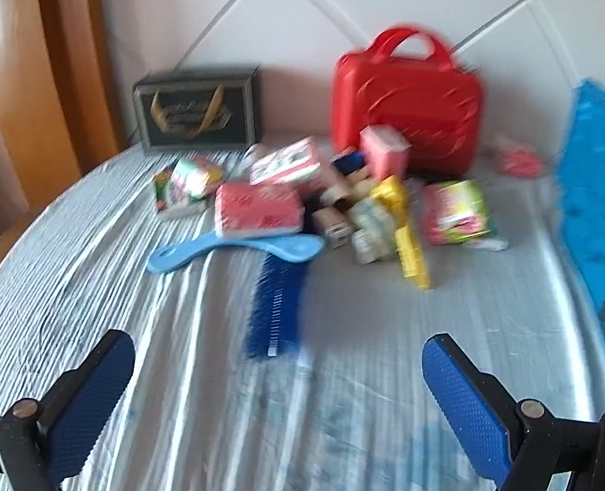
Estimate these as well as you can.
* **3D dist point x=47, y=166 to point x=317, y=309:** 0.762 m
* **point x=458, y=191/point x=525, y=361 farther from lens:** Point x=458, y=191
* **camera distance difference point x=146, y=171 vs point x=317, y=309:** 0.249 m
